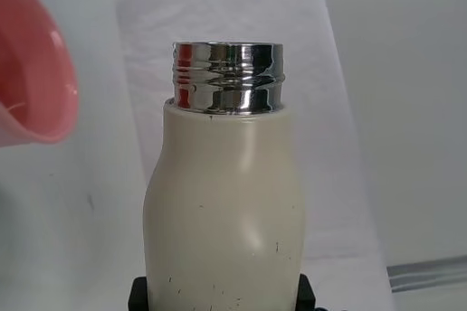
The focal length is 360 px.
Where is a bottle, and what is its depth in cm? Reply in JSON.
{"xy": [224, 202], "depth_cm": 12.0}
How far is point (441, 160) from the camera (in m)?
0.718
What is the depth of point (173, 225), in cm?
12.6
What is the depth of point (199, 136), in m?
0.118
